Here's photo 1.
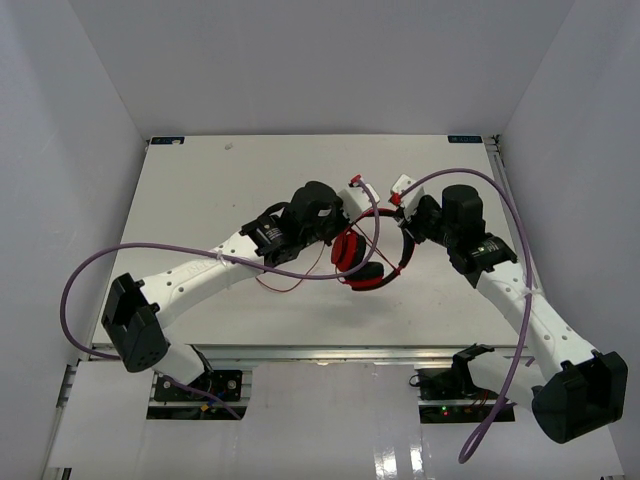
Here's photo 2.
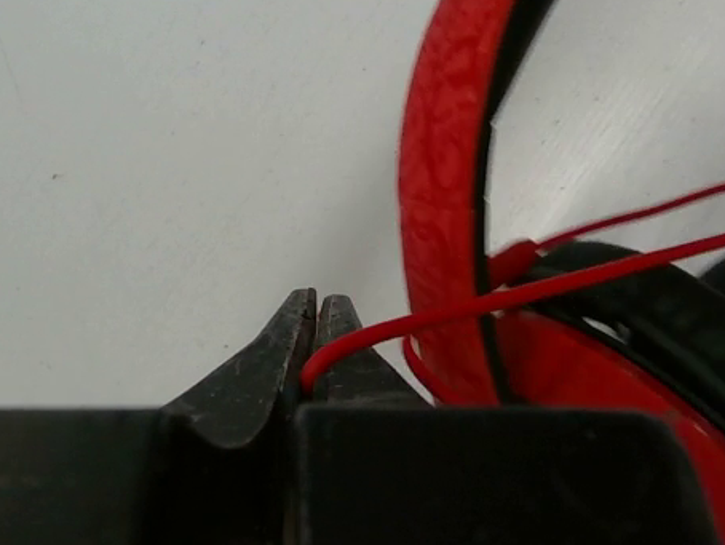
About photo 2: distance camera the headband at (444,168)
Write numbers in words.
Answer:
twelve centimetres
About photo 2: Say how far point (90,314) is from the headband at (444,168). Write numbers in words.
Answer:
thirty-eight centimetres
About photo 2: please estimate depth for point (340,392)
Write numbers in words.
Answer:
nine centimetres
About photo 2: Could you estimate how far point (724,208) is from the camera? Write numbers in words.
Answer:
thirty-two centimetres
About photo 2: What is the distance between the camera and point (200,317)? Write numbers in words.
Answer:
forty-one centimetres
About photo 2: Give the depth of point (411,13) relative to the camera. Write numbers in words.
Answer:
thirty-eight centimetres
